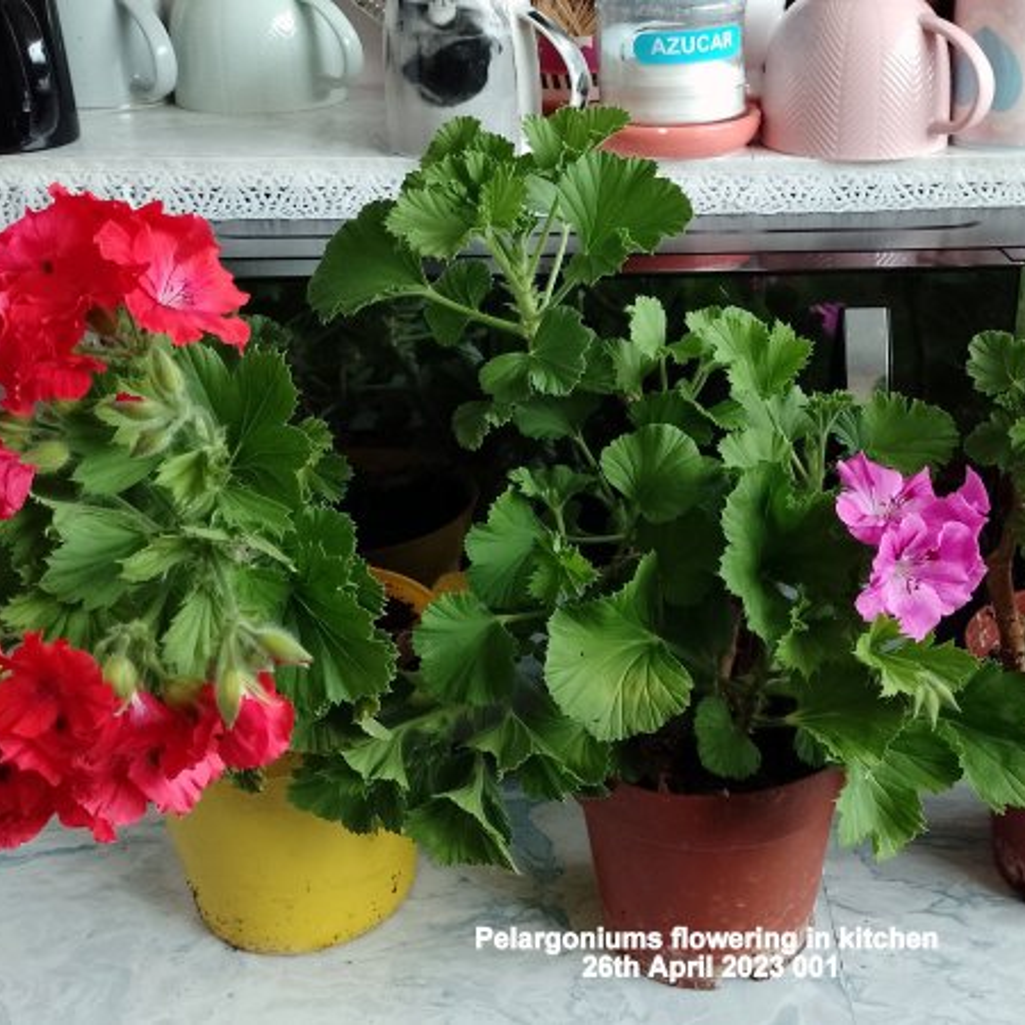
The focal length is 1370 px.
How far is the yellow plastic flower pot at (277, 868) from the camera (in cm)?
82.9
